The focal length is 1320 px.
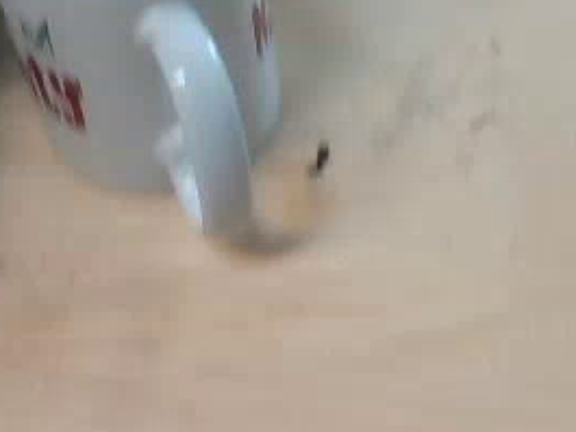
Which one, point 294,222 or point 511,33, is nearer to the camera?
point 294,222

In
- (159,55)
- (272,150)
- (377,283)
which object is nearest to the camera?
(159,55)

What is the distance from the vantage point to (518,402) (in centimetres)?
36.8

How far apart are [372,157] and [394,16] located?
6.7cm

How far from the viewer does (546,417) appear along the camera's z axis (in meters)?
0.36

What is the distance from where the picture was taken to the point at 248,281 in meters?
0.40

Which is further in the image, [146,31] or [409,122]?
[409,122]

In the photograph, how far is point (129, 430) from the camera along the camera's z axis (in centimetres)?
37.3

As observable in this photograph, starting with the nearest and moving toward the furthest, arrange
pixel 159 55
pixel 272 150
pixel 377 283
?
pixel 159 55 < pixel 377 283 < pixel 272 150

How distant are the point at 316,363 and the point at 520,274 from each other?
6.7 centimetres

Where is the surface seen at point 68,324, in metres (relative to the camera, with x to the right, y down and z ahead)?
(-0.065, 0.032, 0.397)

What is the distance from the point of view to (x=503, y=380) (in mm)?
372

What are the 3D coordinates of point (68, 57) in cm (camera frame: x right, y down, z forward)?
(-6.2, -4.5, 37.4)

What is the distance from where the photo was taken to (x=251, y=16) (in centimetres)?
38.9

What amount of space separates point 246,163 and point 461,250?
0.251ft

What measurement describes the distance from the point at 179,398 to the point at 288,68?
0.437 feet

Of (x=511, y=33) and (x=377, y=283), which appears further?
(x=511, y=33)

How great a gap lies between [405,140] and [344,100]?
0.03m

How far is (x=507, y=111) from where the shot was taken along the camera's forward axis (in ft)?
1.43

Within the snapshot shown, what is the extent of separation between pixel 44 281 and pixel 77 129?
1.87 inches

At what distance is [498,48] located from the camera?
455 millimetres

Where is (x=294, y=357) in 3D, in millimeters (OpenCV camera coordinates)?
(2, 40, 383)

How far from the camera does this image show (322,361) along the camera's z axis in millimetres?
382
